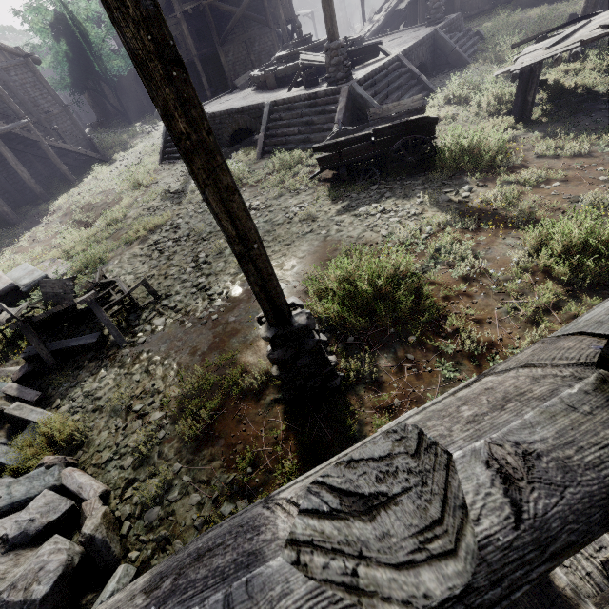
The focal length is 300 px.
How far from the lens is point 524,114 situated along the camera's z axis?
8141 mm

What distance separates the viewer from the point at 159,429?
171 inches

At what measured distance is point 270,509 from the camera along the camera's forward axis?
92 cm

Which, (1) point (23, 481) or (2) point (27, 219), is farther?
(2) point (27, 219)

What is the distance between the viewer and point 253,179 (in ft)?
35.3

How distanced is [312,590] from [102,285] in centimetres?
826

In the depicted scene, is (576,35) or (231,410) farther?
(576,35)

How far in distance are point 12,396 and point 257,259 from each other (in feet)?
19.3

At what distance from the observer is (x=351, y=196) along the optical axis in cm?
788

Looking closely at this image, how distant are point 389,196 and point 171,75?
20.5 feet

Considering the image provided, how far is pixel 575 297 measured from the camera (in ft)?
13.3

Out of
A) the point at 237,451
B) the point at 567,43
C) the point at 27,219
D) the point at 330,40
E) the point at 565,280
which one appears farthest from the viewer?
the point at 27,219

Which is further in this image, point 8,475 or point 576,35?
point 576,35

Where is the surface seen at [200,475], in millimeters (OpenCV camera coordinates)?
(-1271, 2083, 3713)

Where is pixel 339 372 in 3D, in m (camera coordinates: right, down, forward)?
(0.46, 0.90, 4.02)

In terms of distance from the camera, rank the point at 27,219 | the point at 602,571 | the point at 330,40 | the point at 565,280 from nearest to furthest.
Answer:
the point at 602,571 < the point at 565,280 < the point at 330,40 < the point at 27,219

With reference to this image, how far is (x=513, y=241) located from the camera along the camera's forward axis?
512 cm

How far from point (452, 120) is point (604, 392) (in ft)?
37.9

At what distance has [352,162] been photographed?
8445 millimetres

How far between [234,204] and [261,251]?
49cm

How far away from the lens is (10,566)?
3053 mm

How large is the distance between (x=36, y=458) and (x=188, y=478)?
2.70m

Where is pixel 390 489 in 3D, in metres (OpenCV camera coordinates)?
(0.26, 0.55, 0.91)
